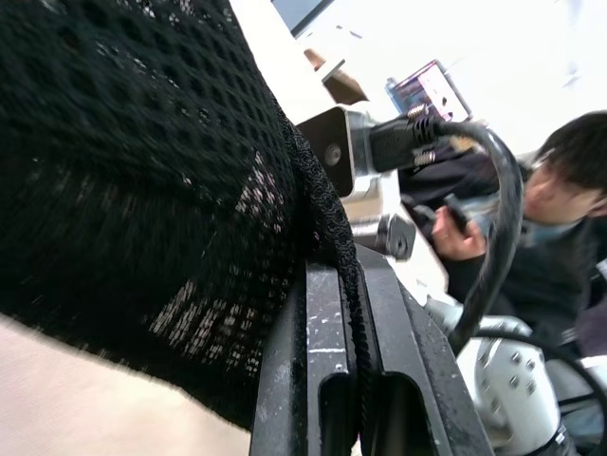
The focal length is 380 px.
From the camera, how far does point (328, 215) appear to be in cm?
8.2

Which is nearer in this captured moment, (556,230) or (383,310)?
(383,310)

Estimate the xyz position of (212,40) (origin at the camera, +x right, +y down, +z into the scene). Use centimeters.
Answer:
(-1.7, -3.6, 7.1)

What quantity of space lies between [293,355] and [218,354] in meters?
0.032

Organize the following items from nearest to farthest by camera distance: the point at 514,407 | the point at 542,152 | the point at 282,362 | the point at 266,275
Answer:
the point at 282,362, the point at 266,275, the point at 514,407, the point at 542,152

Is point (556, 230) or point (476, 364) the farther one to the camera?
point (556, 230)

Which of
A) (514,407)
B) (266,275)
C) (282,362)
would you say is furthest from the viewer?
(514,407)

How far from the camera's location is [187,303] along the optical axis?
79mm

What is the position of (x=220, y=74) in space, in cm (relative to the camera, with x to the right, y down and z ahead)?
(-1.6, -3.0, 7.2)

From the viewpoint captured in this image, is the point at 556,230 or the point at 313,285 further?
the point at 556,230

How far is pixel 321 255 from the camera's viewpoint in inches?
3.24

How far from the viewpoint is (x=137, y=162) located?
0.063m

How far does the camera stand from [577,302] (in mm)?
837

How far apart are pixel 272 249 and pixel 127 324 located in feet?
0.110

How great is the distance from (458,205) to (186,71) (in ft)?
2.791

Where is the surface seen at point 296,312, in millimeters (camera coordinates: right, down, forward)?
(-1, 15, 70)

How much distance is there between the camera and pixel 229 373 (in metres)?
0.088

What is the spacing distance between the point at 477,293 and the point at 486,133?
51mm

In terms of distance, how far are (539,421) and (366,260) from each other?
182 millimetres

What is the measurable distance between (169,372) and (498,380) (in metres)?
0.173

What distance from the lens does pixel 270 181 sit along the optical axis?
0.266 feet

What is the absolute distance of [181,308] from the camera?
8.0 cm

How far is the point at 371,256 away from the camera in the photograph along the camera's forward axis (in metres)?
0.086
